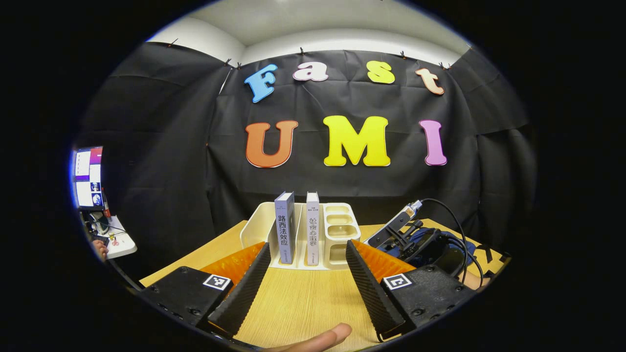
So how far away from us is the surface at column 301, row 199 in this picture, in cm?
74.8 cm or so.
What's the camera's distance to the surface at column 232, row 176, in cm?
Somewhere near 77.8 cm.
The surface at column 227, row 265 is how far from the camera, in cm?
Roughly 8.6 cm.
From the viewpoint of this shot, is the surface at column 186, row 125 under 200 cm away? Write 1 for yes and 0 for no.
1
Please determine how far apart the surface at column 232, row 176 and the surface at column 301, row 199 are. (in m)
Roughly 0.412 m in a straight line.
